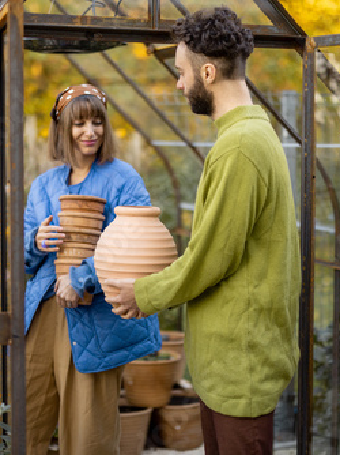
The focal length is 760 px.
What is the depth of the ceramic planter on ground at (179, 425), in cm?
422.7
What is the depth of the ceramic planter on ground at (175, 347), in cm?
460.5
